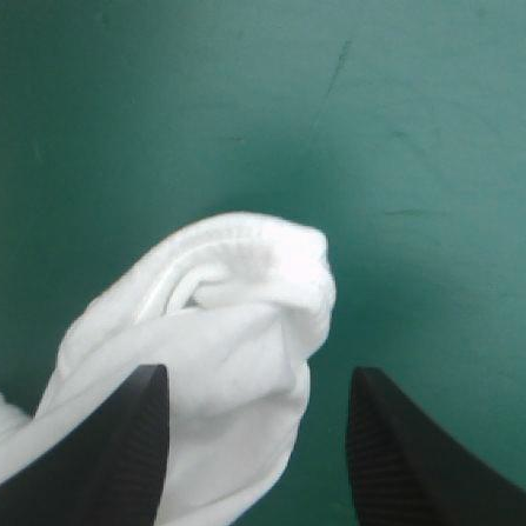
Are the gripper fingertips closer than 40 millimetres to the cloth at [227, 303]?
Yes.
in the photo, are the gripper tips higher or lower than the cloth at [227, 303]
Lower.
